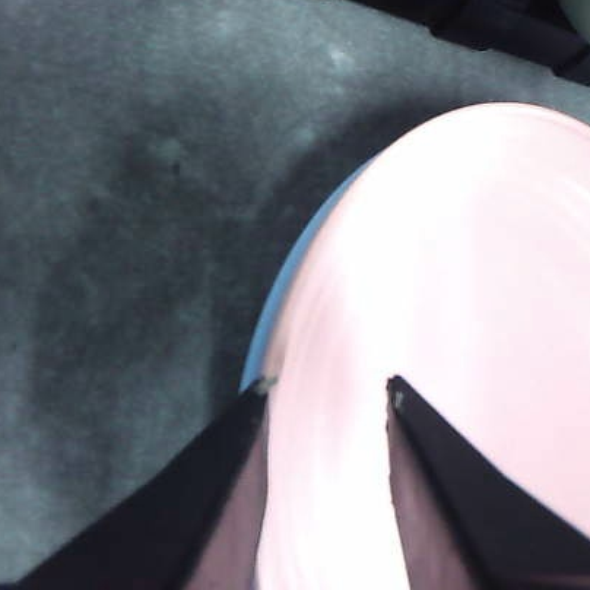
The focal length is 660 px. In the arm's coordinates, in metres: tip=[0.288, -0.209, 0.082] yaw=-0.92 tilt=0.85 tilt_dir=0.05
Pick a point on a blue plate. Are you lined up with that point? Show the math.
Blue plate: at (270, 313)
Spot straight below the gripper: (211, 414)
Error right in the image ≈ -0.004 m
Error up in the image ≈ 0.019 m
Image right, in the arm's axes = (cos(yaw), sin(yaw)) = (cos(-0.92), sin(-0.92)) = (0.606, -0.796)
Image up, in the arm's axes = (-sin(yaw), cos(yaw)) = (0.796, 0.606)
Move = error right × image right + error up × image up = -0.004 × (0.606, -0.796) + 0.019 × (0.796, 0.606) = (0.013, 0.015) m
Target = tip + move = (0.288, -0.209) + (0.013, 0.015) = (0.301, -0.194) m
Length of the move = √(0.013² + 0.015²) = 0.01985 m
Lined up (within 0.02 m)? 0.01985 < 0.02, so yes
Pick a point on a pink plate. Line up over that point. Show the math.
Pink plate: at (510, 327)
Spot straight below the gripper: (211, 414)
Error right in the image ≈ 0.099 m
Error up in the image ≈ 0.029 m
Image right, in the arm's axes = (cos(yaw), sin(yaw)) = (cos(-0.92), sin(-0.92)) = (0.606, -0.796)
Image up, in the arm's axes = (-sin(yaw), cos(yaw)) = (0.796, 0.606)
Move = error right × image right + error up × image up = 0.099 × (0.606, -0.796) + 0.029 × (0.796, 0.606) = (0.083, -0.061) m
Target = tip + move = (0.288, -0.209) + (0.083, -0.061) = (0.371, -0.270) m
Length of the move = √(0.083² + (-0.061)²) = 0.103 m
Already lined up (within 0.02 m)? 0.103 ≥ 0.02, so no
